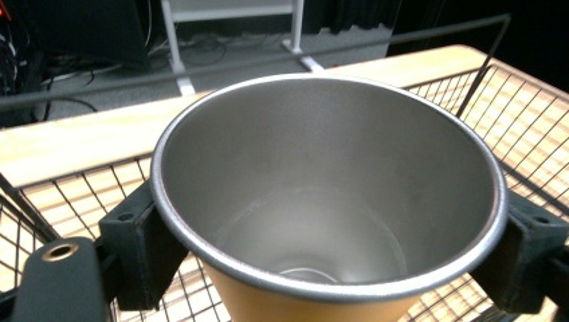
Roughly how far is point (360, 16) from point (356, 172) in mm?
2377

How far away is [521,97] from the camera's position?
15.25 inches

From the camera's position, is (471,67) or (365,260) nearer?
(365,260)

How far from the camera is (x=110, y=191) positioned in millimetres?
234

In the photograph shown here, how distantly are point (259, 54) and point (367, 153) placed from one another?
1.81 m

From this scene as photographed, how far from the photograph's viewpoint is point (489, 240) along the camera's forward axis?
50 mm

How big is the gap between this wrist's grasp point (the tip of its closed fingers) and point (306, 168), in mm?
7

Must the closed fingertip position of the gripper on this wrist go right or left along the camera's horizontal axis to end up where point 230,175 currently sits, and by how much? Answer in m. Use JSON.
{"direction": "left", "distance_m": 0.028}

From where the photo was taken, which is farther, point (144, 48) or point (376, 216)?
point (144, 48)

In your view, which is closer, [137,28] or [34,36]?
[137,28]

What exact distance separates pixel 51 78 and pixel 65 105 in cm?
26.5

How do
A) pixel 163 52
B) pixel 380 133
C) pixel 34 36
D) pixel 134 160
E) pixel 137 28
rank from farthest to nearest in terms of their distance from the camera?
1. pixel 163 52
2. pixel 34 36
3. pixel 137 28
4. pixel 134 160
5. pixel 380 133

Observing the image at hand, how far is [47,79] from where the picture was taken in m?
1.45

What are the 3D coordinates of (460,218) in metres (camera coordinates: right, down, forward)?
(0.041, 0.013, 0.068)

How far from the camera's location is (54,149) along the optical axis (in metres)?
0.26

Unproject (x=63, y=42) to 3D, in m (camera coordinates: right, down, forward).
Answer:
(-1.063, -0.573, 1.389)

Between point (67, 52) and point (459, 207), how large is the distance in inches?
72.26

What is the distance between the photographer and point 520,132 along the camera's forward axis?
32.8 cm

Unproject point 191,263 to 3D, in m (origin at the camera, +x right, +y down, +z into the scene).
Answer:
(-0.062, 0.068, 0.193)

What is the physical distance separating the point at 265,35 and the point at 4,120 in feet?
4.82

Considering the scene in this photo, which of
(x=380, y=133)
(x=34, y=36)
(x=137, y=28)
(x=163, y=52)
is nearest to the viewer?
(x=380, y=133)

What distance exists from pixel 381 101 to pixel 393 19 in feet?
8.52

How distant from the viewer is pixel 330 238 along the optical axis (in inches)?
5.42

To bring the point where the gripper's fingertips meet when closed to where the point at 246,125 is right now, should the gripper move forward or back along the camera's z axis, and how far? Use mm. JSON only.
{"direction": "back", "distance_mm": 18}

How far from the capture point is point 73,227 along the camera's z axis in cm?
20.6

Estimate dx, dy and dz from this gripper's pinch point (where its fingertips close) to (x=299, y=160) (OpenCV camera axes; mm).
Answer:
(-4, -8, 2)

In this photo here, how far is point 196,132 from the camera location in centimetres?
8.0
